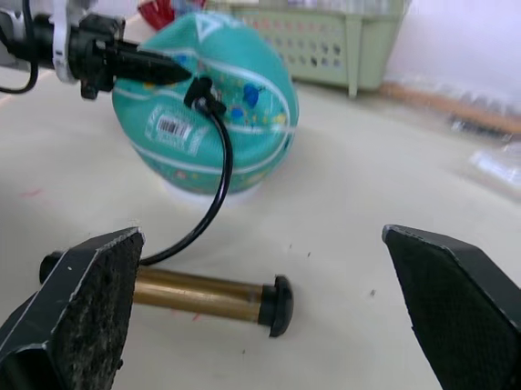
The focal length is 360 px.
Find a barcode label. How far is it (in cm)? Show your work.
Pixel: (171, 126)
Edges: (158, 121), (189, 132)
Size in pixels = √((189 − 158)² + (132 − 121)²) = 33 px
True size ≈ 2.9 cm
Distance = focal length × true size / size in pixels = 360 × 2.9 / 33 = 31.6 cm
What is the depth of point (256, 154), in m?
0.30
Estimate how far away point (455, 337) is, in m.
0.07
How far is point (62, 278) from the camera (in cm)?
6.6
